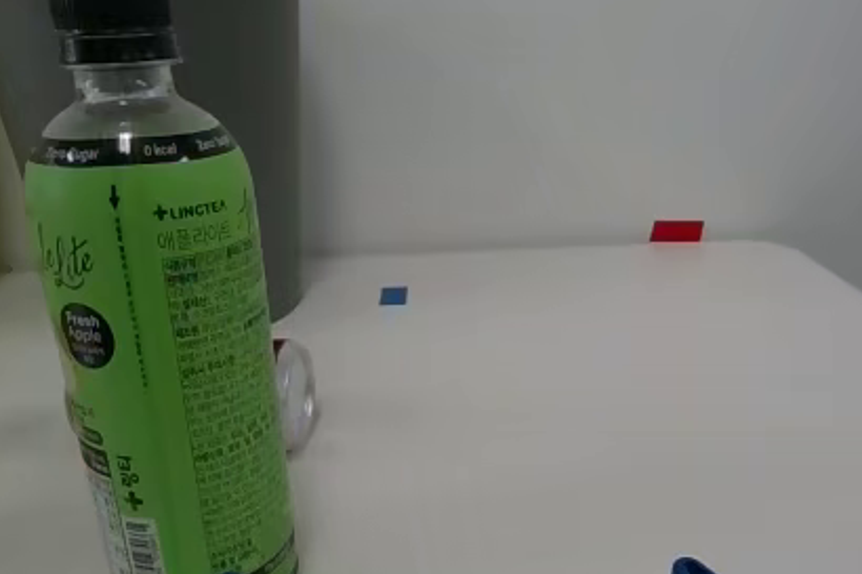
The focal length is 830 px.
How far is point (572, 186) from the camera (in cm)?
68.1
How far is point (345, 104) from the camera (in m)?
0.636
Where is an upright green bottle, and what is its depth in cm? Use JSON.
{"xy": [156, 371], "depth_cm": 23.0}
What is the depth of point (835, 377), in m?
0.461
